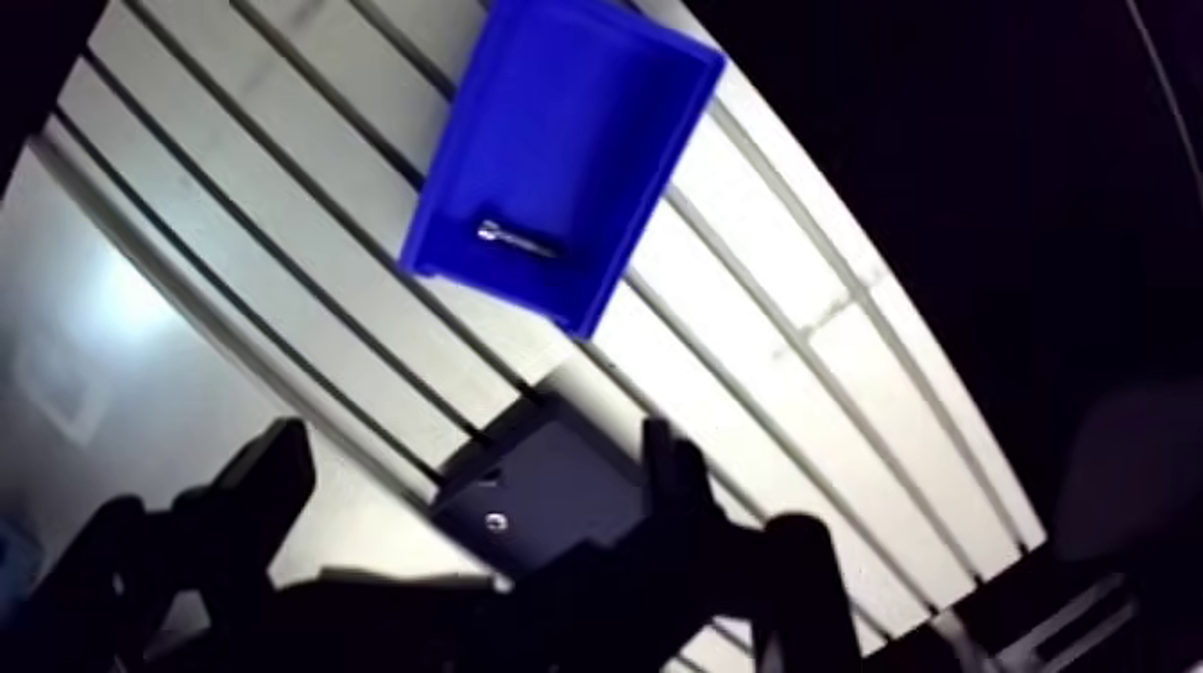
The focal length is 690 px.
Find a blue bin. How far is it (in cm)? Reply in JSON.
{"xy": [586, 90], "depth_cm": 34.9}
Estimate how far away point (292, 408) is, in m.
0.434
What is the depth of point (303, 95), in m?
0.348
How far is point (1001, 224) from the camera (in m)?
1.125
